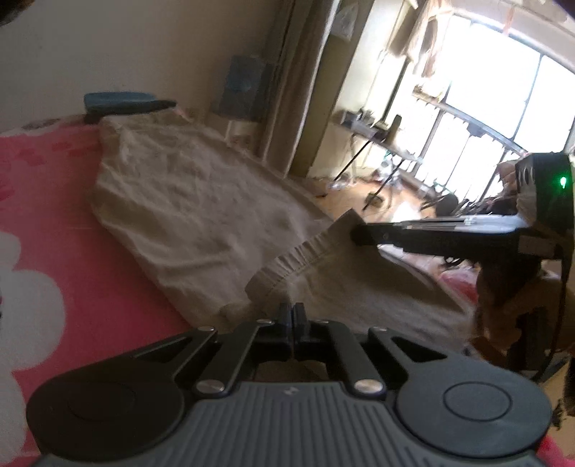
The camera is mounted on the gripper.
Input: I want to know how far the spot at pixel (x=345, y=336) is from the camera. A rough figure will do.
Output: 9cm
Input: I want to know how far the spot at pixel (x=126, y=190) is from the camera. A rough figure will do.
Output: 26cm
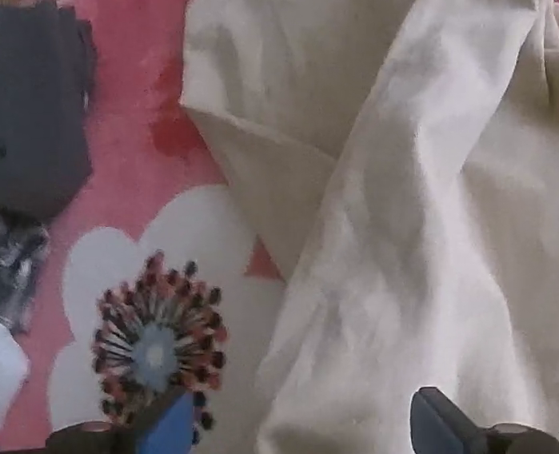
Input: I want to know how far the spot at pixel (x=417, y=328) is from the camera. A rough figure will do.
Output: 19cm
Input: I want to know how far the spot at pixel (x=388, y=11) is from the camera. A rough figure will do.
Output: 39cm
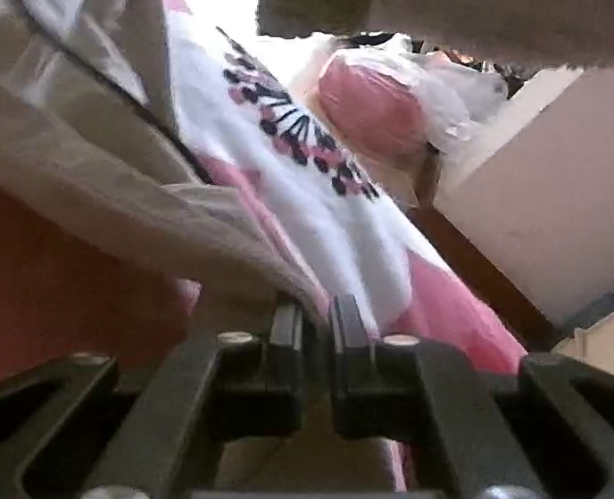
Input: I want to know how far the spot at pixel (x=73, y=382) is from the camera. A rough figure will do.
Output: 9cm
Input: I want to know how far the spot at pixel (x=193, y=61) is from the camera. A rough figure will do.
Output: 32cm
